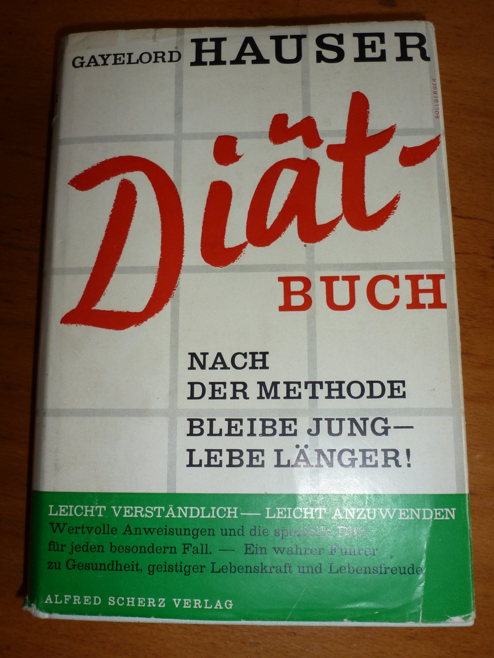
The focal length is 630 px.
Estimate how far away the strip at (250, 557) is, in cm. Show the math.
Edge pixels: (30, 557), (471, 560)
Real size ≈ 14.2 cm
Apparent size = √((471 - 30)² + (560 - 557)²) = 441 px
Depth = focal length · real size / apparent size = 630 · 14.2 / 441 = 20.3 cm
